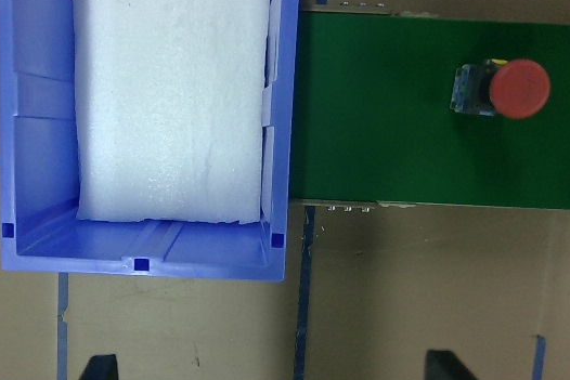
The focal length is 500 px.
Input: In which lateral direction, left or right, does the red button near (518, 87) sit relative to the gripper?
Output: Right.
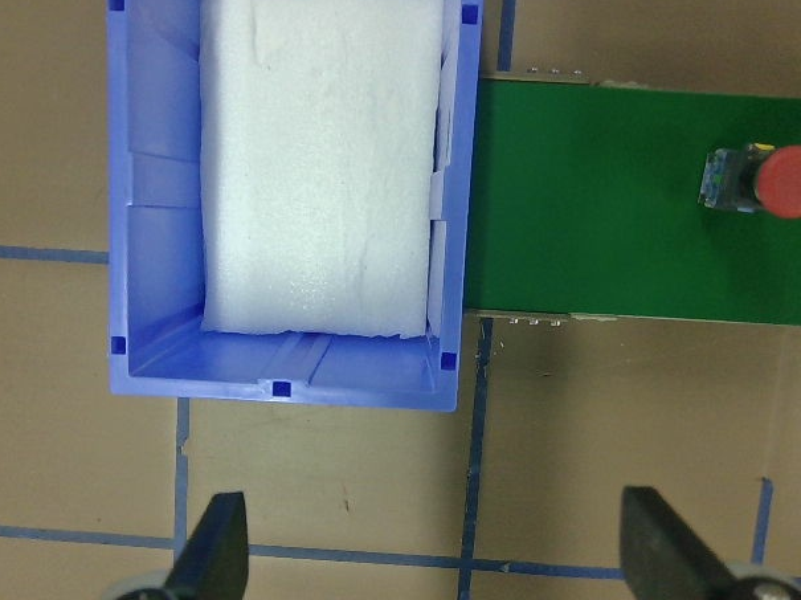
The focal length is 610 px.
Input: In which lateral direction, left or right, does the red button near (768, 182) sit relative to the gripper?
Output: Right.
